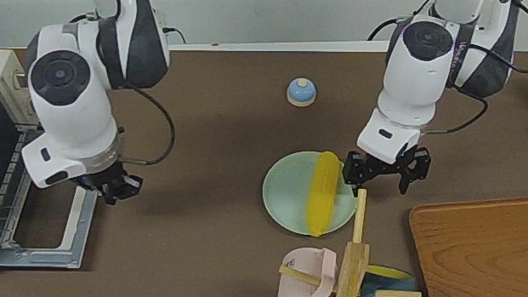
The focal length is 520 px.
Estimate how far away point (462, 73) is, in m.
0.776
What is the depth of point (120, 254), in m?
0.942
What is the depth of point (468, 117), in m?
1.133
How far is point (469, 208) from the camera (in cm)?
99.3
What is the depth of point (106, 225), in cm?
97.0
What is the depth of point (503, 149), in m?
1.085
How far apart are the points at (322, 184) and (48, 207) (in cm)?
52.1
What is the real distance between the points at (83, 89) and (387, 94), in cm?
41.6
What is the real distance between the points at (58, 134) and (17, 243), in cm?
36.4
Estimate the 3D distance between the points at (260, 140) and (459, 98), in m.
0.455
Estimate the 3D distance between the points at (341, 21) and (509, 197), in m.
1.137
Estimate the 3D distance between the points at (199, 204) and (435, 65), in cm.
52.2
